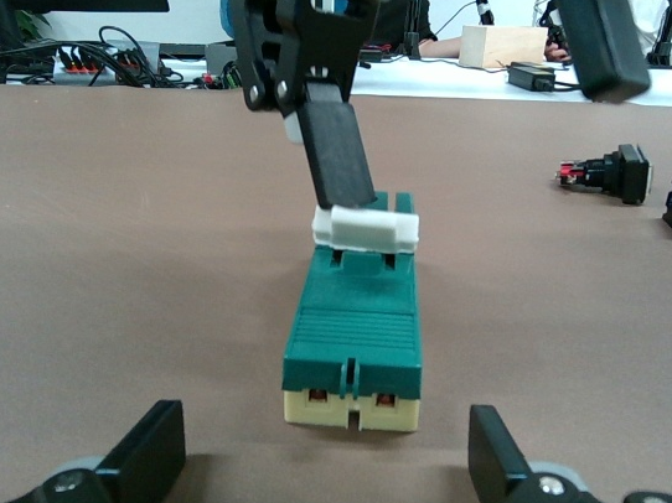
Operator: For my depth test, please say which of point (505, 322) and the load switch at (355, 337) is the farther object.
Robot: point (505, 322)
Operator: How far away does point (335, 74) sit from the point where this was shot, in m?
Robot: 0.207 m
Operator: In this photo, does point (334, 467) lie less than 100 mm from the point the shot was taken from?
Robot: nope
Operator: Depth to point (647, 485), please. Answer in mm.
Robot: 142 mm
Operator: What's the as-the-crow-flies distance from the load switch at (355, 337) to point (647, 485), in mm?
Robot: 100 mm
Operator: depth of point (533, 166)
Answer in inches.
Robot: 16.8 in
